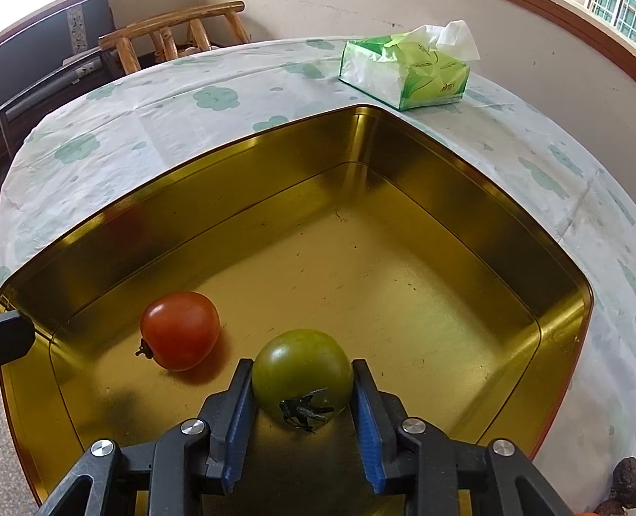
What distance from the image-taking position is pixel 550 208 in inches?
8.92

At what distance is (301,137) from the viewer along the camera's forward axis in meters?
0.163

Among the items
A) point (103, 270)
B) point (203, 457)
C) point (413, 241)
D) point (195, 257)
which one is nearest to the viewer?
point (203, 457)

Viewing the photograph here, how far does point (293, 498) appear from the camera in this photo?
0.093 metres

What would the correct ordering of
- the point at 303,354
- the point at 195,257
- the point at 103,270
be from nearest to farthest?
the point at 303,354 < the point at 103,270 < the point at 195,257

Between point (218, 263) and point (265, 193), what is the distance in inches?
2.07

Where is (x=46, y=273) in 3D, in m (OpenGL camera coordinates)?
(-0.117, -0.003, -0.095)

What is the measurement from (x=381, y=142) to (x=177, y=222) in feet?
0.430

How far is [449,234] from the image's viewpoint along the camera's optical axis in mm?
181

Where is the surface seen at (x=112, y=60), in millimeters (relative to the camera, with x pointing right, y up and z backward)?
(-1128, 1168, -1194)

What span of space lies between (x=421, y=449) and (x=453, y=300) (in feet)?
0.346

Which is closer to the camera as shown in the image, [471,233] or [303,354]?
[303,354]

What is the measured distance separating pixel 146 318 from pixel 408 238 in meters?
0.143

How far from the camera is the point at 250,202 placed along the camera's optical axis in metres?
0.175

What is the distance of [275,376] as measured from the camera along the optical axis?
9.5cm

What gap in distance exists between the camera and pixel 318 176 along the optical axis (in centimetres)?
20.0

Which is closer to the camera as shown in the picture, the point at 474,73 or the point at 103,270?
the point at 103,270

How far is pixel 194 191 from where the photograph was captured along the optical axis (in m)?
0.139

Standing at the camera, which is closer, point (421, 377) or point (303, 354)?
point (303, 354)

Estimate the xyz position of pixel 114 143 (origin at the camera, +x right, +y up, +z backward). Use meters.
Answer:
(-0.179, 0.108, -0.220)

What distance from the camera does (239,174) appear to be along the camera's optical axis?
0.500ft

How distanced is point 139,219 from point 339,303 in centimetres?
10.3

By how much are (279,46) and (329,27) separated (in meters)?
0.979
